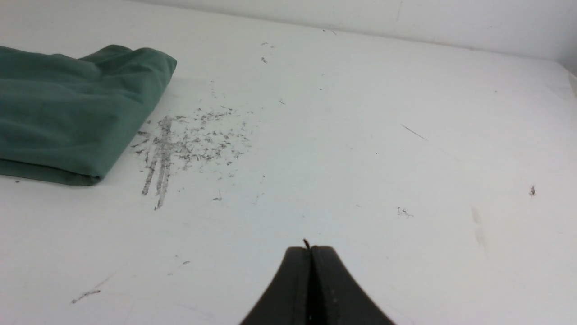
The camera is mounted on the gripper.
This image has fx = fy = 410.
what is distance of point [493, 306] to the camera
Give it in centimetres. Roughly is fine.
29 cm.
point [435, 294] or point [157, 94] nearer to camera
Point [435, 294].
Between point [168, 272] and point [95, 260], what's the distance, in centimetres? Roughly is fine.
5 cm.
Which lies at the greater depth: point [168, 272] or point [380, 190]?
Point [380, 190].
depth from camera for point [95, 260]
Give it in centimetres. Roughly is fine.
28 cm.
